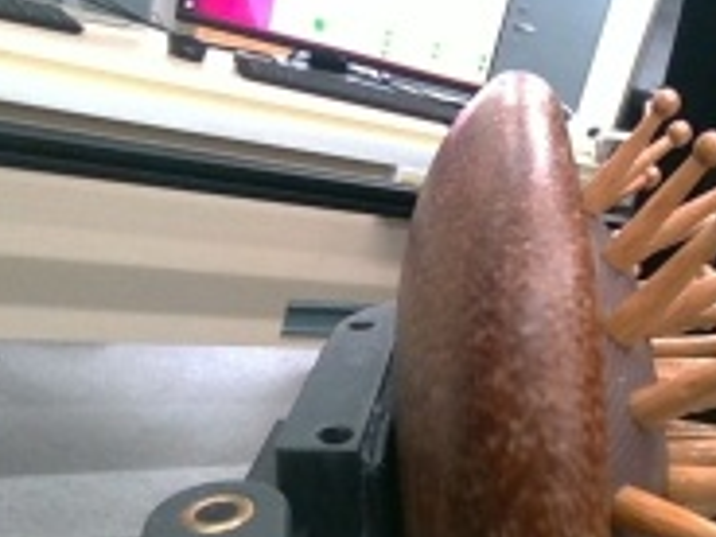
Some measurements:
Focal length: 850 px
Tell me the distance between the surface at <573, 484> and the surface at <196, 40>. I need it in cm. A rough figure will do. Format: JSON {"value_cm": 154}
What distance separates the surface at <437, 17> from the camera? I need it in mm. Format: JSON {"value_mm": 1670}
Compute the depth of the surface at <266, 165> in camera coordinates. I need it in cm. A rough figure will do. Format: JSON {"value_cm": 103}
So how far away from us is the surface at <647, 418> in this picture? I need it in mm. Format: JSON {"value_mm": 87}
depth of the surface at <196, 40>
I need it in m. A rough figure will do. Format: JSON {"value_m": 1.53}
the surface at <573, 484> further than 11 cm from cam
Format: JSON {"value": false}
